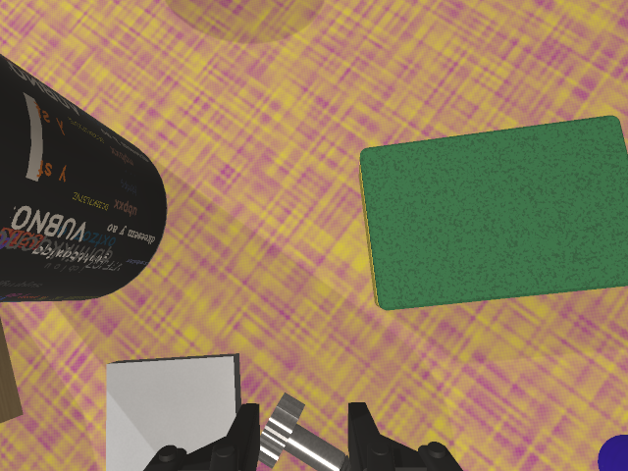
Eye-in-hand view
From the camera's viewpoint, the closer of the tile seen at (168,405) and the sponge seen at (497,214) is the sponge.
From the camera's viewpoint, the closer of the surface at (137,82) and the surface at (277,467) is the surface at (277,467).
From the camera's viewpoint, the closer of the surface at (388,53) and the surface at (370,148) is the surface at (370,148).
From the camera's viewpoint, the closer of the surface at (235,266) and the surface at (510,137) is the surface at (510,137).
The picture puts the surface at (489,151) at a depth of 138 millimetres.
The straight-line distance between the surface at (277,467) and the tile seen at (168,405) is 49 millimetres.
